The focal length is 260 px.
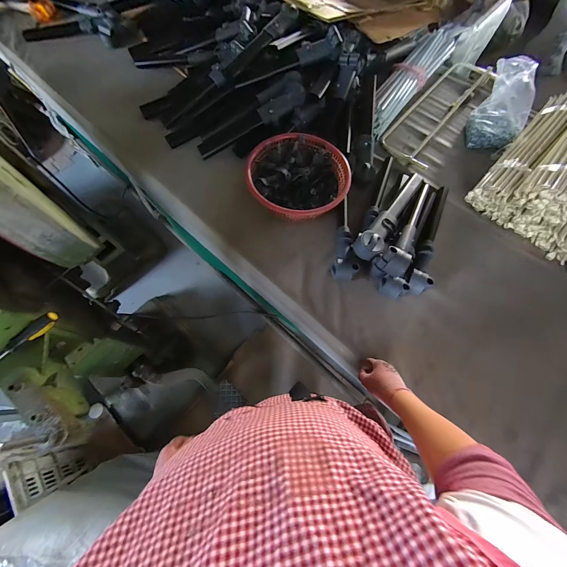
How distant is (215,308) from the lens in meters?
1.478

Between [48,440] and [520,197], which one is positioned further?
[520,197]

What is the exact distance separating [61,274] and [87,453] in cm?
94.4

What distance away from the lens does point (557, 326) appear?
2.311 ft

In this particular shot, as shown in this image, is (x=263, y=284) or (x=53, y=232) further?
(x=263, y=284)

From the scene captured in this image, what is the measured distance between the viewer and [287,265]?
29.44 inches

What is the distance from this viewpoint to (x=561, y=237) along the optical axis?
0.747 metres

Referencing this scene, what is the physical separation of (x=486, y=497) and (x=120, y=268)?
1.684m

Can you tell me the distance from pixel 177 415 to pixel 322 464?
1227 mm

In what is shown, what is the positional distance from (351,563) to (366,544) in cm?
1.4

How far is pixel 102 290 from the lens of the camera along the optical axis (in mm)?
1427

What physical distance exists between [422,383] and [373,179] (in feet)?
2.044

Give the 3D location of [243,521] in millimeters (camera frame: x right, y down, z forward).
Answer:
(-29, 172, 189)

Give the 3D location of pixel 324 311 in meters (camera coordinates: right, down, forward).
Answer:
(0.109, 0.076, 0.703)

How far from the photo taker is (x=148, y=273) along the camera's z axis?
1.547 meters

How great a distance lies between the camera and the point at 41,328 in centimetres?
58.9

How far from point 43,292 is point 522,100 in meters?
1.621

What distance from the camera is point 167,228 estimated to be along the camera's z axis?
4.956 ft

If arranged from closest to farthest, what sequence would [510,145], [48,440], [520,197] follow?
[48,440]
[520,197]
[510,145]

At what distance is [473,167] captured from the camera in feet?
2.972

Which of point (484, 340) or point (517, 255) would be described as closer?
point (484, 340)

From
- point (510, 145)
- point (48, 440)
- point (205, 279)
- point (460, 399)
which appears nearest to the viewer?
point (48, 440)

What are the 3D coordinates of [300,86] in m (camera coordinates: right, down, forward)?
(0.056, -0.635, 0.842)
